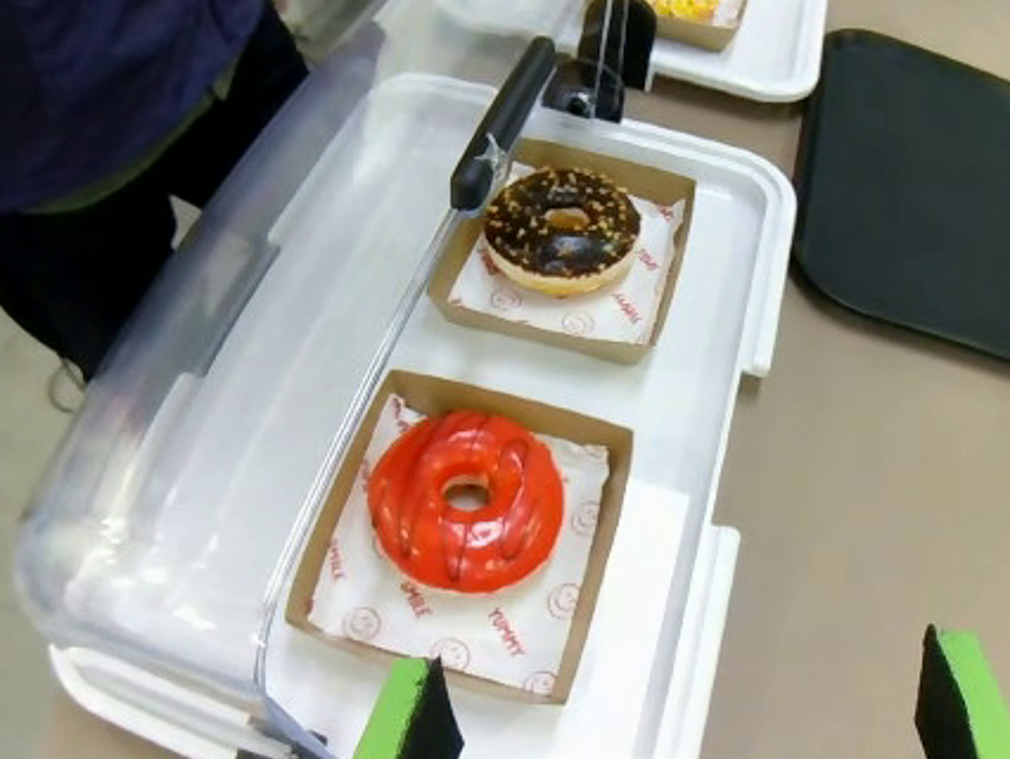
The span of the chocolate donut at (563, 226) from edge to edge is 0.091m.
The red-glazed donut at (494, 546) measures 0.091m across.
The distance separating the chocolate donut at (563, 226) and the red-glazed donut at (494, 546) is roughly 0.212m.
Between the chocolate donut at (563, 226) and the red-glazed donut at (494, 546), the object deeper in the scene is the chocolate donut.
